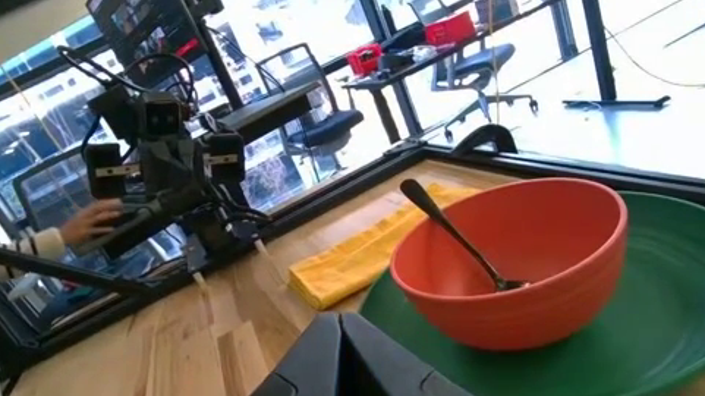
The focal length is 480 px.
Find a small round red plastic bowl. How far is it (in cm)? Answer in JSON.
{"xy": [543, 225], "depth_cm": 37.3}
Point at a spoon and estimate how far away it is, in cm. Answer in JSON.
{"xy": [412, 189], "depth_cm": 40.5}
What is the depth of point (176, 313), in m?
0.699
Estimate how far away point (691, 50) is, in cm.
309.3
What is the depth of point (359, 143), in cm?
373.6
